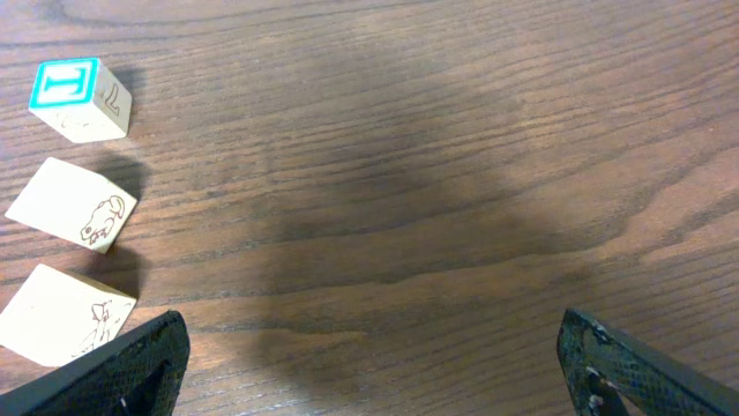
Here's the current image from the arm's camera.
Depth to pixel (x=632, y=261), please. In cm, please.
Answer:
18.1 cm
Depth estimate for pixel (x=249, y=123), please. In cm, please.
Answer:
21.1 cm
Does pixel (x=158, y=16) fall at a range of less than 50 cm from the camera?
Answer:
yes
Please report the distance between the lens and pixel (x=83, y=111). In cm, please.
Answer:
18.1 cm
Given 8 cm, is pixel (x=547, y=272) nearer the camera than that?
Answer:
no
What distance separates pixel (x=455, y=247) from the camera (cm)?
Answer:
18.4 cm
